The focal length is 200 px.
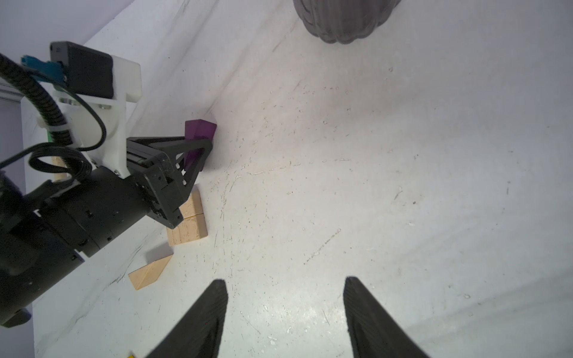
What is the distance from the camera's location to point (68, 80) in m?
0.143

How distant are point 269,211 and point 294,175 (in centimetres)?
5.0

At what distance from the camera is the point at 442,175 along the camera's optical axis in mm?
171

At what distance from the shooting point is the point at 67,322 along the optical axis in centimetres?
42.9

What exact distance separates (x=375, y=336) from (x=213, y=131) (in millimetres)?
263

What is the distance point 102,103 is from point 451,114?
0.934 feet

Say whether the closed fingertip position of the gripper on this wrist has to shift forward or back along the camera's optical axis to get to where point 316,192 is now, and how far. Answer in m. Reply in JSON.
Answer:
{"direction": "forward", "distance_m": 0.120}

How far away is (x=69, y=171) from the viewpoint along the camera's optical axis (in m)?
0.166

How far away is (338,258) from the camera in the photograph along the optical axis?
205 millimetres

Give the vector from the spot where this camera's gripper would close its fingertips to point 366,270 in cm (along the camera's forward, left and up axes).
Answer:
(9.9, -8.0, -3.4)

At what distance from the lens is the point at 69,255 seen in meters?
0.156

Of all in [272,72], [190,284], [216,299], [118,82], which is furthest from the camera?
[190,284]

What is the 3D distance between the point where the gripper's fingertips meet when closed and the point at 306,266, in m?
0.132

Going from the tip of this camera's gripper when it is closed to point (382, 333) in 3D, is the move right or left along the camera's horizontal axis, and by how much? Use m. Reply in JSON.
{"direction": "right", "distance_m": 0.030}

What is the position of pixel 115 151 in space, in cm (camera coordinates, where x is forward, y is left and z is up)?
(17.4, 14.6, 2.0)

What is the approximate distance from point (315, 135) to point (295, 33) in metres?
0.114

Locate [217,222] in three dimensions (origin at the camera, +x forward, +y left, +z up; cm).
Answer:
(26.8, 8.7, -5.8)

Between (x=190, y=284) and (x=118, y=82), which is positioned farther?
(x=190, y=284)

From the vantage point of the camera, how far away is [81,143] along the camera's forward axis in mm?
163

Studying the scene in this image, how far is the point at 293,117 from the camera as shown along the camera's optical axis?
0.228 meters

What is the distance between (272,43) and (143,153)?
0.599ft

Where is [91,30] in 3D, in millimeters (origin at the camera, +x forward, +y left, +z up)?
(405, 387, 274)

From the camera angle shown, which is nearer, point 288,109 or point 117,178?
point 117,178

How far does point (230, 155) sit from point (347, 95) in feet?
0.507

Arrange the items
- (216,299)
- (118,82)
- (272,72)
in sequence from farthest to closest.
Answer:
(272,72) → (118,82) → (216,299)

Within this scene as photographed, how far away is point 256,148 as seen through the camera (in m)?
0.246

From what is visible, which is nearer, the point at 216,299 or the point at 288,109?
the point at 216,299
